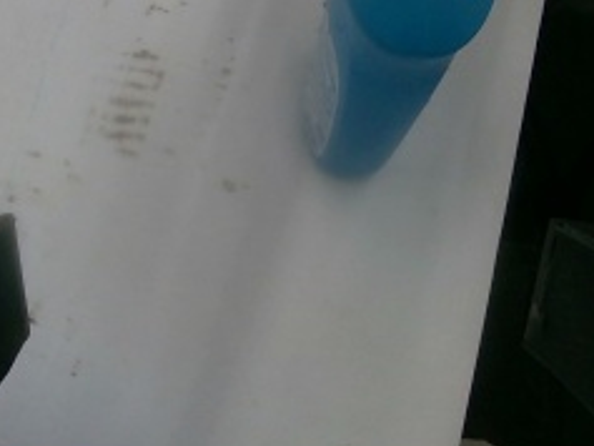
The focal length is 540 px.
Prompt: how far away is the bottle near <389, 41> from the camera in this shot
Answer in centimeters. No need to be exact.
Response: Its depth is about 19 centimeters.

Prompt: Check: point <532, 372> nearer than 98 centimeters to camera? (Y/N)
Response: Y

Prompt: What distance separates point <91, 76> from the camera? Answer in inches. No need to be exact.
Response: Estimated at 13 inches.

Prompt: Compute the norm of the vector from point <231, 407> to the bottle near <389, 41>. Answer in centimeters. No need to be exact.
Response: I get 21 centimeters.

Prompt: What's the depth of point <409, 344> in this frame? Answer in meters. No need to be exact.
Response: It's about 0.32 meters away.

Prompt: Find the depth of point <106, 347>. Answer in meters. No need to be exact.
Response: The depth is 0.31 meters.

